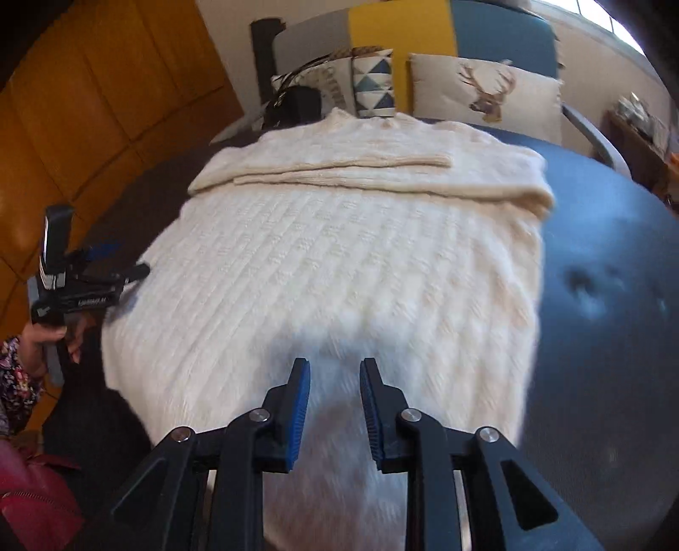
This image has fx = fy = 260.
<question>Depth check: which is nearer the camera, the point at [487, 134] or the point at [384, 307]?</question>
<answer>point at [384, 307]</answer>
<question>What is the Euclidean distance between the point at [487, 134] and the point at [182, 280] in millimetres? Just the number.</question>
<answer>426</answer>
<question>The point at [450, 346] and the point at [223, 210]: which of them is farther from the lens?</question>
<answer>point at [223, 210]</answer>
